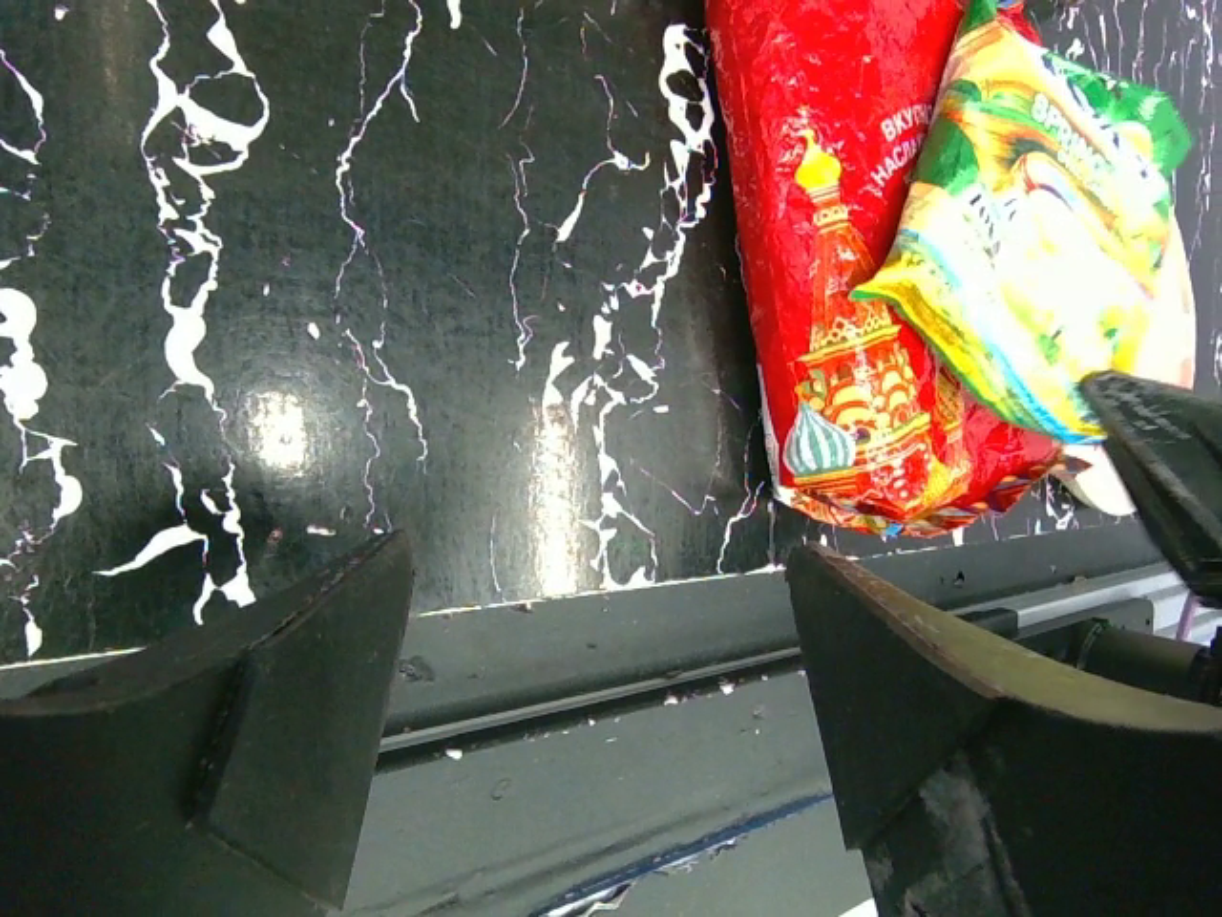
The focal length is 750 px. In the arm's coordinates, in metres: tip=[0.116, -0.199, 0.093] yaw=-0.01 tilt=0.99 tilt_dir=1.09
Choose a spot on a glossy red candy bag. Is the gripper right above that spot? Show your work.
Glossy red candy bag: pixel (881, 444)
Where the gripper would land: (437, 521)
Gap right in the picture: about 0.146 m
Gap up in the picture: about 0.025 m
Picture right, in the arm's axes = (cos(yaw), sin(yaw)) = (cos(-0.01), sin(-0.01)) = (1.000, -0.010)
Picture up, in the arm's axes = (-sin(yaw), cos(yaw)) = (0.010, 1.000)
Move = gap right * picture right + gap up * picture up = 0.146 * (1.000, -0.010) + 0.025 * (0.010, 1.000) = (0.146, 0.024) m
Target = tip + move = (0.116, -0.199) + (0.146, 0.024) = (0.262, -0.175) m
Length of the move = sqrt(0.146^2 + 0.024^2) = 0.148 m
Lined up (within 0.02 m)? 0.148 >= 0.02, so no
